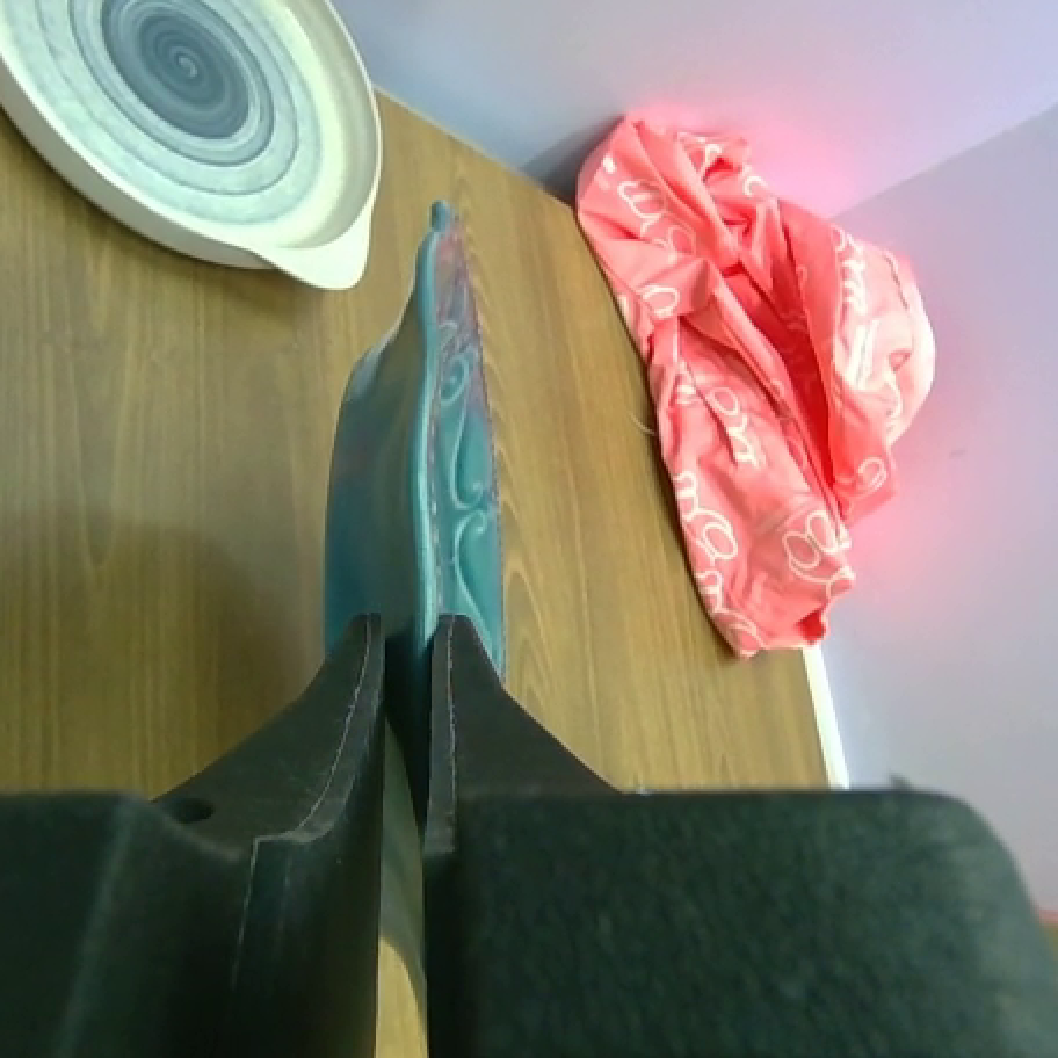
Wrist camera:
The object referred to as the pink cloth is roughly 29.9 centimetres long.
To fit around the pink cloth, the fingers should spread 18.2 centimetres.
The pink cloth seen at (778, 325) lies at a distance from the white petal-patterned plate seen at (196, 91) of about 39.5 centimetres.
